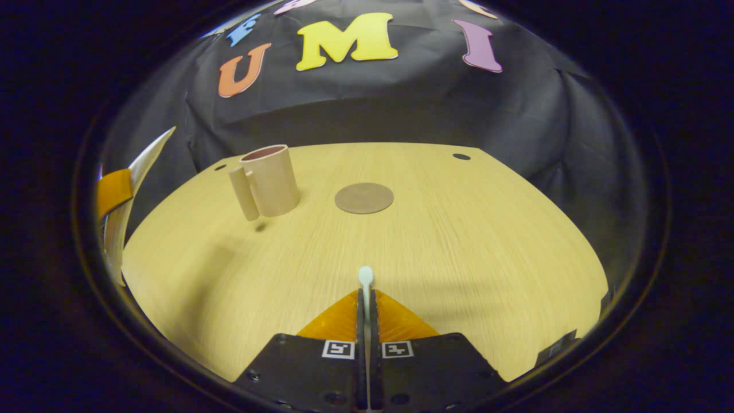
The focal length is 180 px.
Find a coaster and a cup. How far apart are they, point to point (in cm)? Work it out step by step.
Coaster: pixel (363, 198), depth ~ 29.4 cm
Cup: pixel (261, 178), depth ~ 22.0 cm
Difference in the image plane ~ 14.4 cm
Depth difference = 29.4 - 22.0 = 7.4 cm
Total distance = sqrt(difference in the image plane**2 + depth difference**2) = sqrt(14.4**2 + 7.4**2) = 16.2 cm
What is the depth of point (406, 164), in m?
0.420
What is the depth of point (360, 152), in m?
0.512
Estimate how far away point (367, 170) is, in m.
0.396
